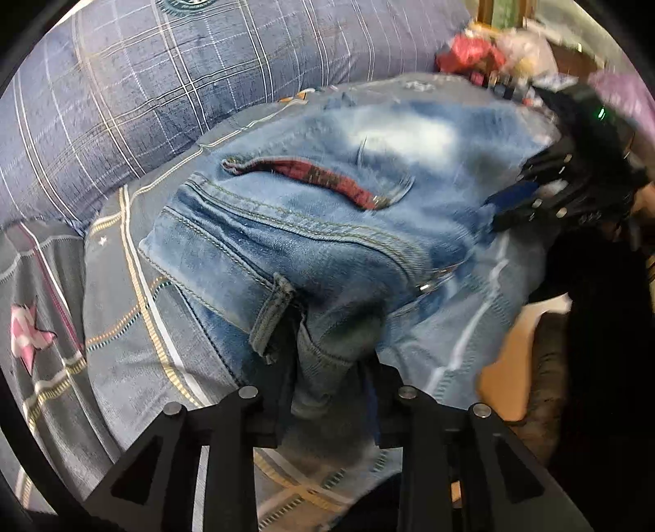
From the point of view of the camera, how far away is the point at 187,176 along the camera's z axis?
264 millimetres

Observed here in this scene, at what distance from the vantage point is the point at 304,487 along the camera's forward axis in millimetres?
111

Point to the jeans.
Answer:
[319,245]

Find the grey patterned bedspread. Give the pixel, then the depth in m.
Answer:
[122, 327], 0.168 m

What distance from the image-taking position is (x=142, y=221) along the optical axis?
0.781 ft

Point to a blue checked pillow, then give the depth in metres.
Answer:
[164,102], 0.268 metres

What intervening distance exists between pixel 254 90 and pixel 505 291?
1.636 ft

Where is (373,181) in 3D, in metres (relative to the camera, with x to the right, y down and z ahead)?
(0.034, -0.071, 0.169)

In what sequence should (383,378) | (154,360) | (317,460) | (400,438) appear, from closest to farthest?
(400,438), (383,378), (317,460), (154,360)

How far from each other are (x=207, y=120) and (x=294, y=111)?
0.518ft

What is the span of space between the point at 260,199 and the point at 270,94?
0.409 meters

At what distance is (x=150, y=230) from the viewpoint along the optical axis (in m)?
0.226

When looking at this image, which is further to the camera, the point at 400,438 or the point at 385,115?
the point at 385,115

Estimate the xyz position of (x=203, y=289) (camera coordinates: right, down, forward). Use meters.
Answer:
(-0.067, 0.005, 0.125)

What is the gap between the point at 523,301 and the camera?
0.173 metres

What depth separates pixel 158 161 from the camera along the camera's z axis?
32.1 centimetres

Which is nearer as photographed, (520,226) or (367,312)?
(367,312)

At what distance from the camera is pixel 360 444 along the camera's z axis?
124 mm

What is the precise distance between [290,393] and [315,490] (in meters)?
0.084

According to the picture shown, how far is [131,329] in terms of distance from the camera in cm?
16.6
